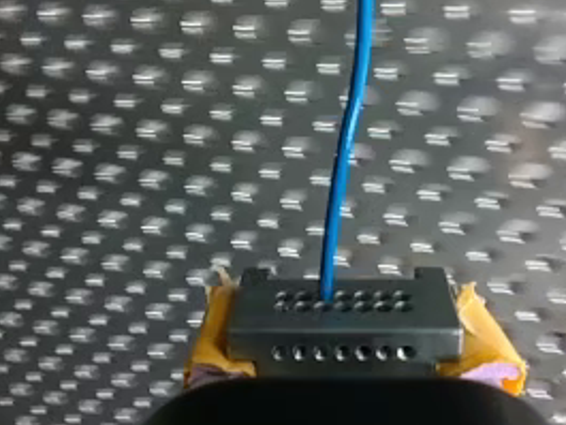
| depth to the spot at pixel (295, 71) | 22.1 cm |
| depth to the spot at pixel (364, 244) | 23.5 cm |
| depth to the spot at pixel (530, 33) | 19.0 cm |
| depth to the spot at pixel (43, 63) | 25.7 cm |
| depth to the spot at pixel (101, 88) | 25.2 cm |
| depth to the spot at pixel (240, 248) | 25.5 cm |
